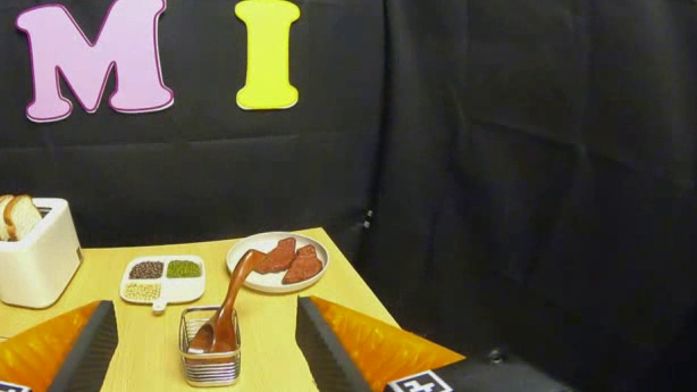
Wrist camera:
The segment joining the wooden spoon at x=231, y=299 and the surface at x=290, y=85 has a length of 24 in.
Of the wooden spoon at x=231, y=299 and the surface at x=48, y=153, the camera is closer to the wooden spoon at x=231, y=299.
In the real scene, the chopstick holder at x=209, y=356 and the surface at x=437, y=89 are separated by 32 in, point to point.
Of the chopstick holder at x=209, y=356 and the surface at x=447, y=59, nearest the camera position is the chopstick holder at x=209, y=356.
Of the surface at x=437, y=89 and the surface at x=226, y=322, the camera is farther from the surface at x=437, y=89.
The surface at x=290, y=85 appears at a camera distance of 33 in.
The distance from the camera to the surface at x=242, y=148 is 33 in.
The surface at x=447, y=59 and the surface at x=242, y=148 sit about 22 in from each other.
